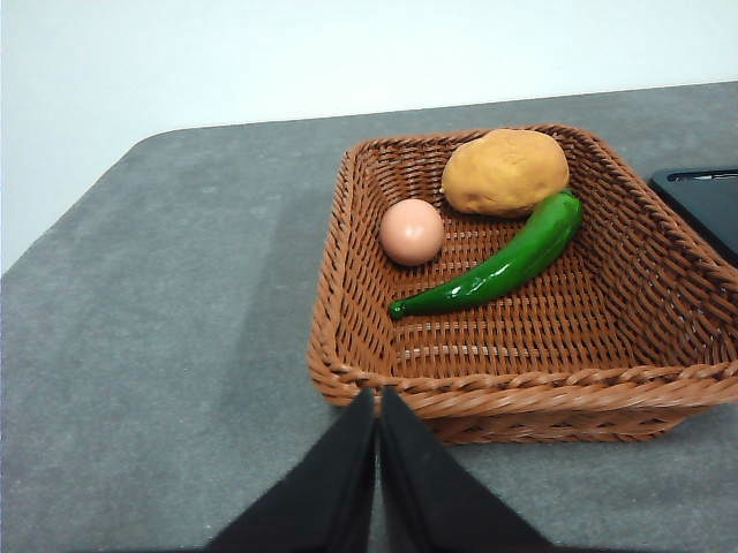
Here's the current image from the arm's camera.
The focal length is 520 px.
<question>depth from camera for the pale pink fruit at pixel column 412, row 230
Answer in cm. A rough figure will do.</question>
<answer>The pale pink fruit at pixel column 412, row 230 sits about 33 centimetres away.</answer>
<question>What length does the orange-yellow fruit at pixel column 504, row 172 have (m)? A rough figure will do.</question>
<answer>It's about 0.09 metres long.</answer>
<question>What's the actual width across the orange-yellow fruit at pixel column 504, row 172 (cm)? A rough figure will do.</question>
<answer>roughly 6 centimetres</answer>
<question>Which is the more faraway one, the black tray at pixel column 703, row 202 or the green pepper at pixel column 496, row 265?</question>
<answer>The farther one is the black tray.</answer>
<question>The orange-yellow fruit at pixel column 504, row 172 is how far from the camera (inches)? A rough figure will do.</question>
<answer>Maybe 14 inches.</answer>
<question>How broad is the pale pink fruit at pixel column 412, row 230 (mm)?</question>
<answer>My estimate is 42 millimetres.</answer>
